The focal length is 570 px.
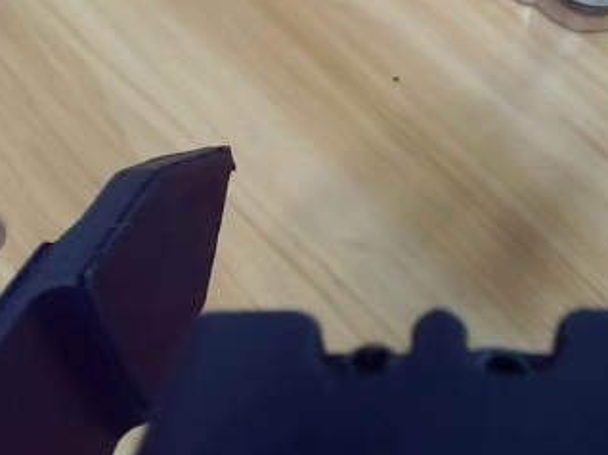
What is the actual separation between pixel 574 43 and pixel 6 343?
0.954ft

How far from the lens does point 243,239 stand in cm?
29.7

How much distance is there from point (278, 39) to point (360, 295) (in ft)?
0.49

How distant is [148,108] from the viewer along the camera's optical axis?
325mm

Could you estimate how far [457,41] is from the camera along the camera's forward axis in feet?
0.96

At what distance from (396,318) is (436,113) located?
107 mm

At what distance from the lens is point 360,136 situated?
11.59 inches

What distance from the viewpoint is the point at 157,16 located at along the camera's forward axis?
1.107 feet

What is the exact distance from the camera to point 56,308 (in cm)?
8.3

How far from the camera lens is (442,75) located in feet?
0.96

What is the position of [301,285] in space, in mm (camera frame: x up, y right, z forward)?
(-28, -1, 285)

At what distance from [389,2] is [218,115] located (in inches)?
4.40

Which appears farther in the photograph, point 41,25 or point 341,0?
point 41,25

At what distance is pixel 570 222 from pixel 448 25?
0.13 metres

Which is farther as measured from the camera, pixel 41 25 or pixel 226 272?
pixel 41 25

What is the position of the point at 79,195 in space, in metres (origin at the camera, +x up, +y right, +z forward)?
(0.017, -0.111, 0.322)

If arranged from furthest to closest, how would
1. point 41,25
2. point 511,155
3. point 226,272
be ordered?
point 41,25 > point 226,272 > point 511,155

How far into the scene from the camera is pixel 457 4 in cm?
29.8

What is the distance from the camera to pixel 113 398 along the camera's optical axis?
9.4 cm

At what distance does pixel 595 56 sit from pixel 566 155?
2.37 inches

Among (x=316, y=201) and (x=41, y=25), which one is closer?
(x=316, y=201)

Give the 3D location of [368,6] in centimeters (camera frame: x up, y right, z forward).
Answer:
(12.3, 3.4, 31.0)

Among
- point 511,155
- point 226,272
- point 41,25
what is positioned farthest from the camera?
point 41,25
